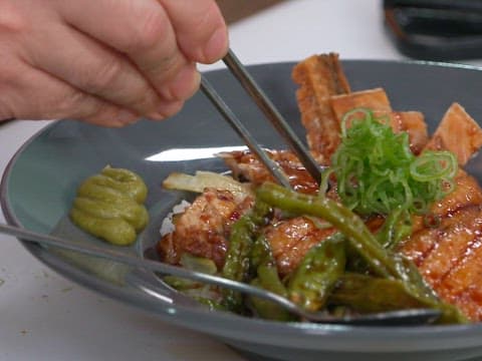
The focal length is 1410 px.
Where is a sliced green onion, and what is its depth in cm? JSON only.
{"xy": [386, 168], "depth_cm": 59.5}
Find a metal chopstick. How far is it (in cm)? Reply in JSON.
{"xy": [272, 114], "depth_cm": 60.8}
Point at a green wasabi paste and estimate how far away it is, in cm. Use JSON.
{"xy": [111, 206], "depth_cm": 58.8}
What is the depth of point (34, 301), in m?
0.585
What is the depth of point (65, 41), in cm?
53.5
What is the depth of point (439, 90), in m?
0.722
